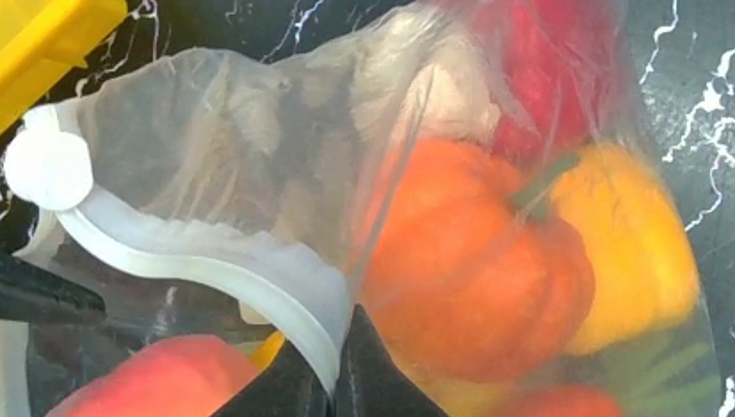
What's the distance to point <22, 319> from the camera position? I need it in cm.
The camera is 20 cm from point <22, 319>.
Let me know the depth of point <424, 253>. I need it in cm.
It's 22 cm away.
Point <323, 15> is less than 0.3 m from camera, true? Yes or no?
no
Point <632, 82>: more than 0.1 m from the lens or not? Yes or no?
yes
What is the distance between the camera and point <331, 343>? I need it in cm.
That's 12 cm.
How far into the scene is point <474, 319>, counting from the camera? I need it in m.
Close to 0.22 m.
